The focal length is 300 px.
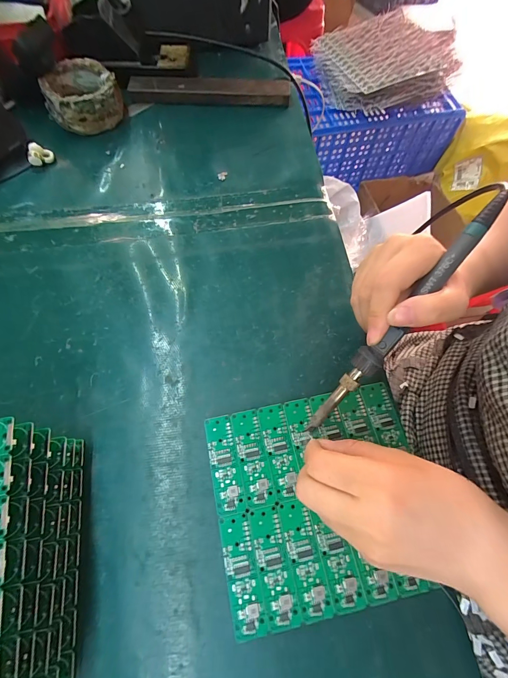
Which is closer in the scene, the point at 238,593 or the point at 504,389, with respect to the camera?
the point at 238,593

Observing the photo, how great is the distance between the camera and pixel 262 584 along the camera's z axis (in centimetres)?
20.0

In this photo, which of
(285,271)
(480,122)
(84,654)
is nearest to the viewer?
(84,654)

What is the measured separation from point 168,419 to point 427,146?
3.996ft

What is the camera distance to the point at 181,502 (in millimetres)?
229

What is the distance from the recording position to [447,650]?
0.642 feet

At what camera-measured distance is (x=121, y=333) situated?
0.918 feet

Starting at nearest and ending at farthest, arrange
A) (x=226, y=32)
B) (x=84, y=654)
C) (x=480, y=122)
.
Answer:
(x=84, y=654) < (x=226, y=32) < (x=480, y=122)

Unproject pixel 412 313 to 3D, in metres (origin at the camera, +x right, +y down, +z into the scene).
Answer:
(0.101, -0.016, 0.194)

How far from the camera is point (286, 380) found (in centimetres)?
26.6

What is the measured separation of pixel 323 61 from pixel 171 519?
1210 millimetres

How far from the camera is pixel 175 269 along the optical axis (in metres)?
0.305

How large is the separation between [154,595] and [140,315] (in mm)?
215

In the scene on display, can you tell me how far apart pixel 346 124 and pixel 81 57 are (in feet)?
2.601

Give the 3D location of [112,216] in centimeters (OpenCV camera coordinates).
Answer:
(-15.2, -13.2, 32.7)

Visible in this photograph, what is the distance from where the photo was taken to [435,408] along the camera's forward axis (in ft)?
1.119

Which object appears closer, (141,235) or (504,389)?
(504,389)

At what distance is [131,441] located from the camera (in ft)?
0.799

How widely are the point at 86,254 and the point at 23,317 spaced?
8.3 centimetres

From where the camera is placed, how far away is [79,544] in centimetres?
21.7

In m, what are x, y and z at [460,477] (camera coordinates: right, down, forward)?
(0.127, 0.085, 0.187)

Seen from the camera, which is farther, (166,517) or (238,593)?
(166,517)

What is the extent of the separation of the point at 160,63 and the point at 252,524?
0.524 meters
